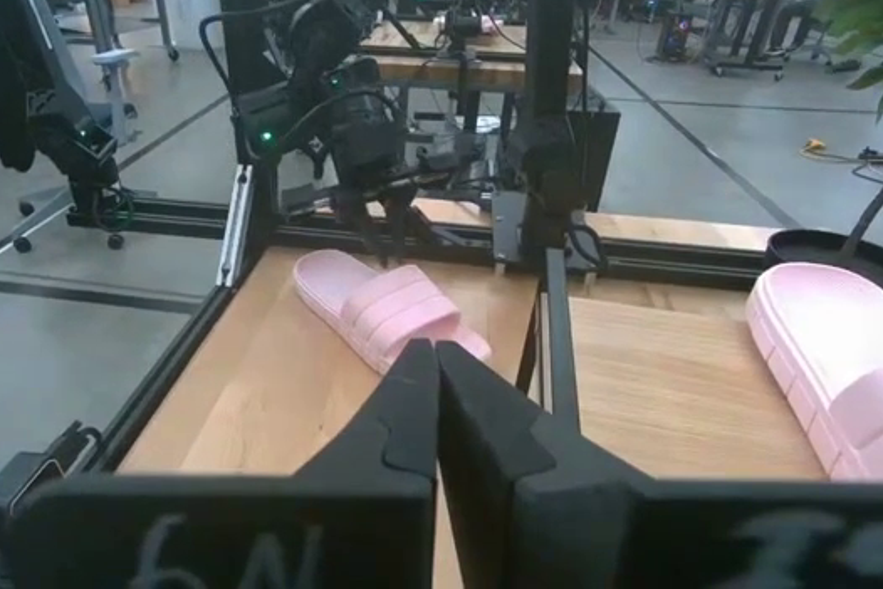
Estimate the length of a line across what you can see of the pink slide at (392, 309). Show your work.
True size ≈ 10.5 cm
Opposite edges: (354, 348), (425, 277)
Size in pixels = √((425 − 354)² + (348 − 277)²) = 100 px
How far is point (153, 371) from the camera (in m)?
0.501
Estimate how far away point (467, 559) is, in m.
0.076
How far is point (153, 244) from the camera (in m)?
2.414
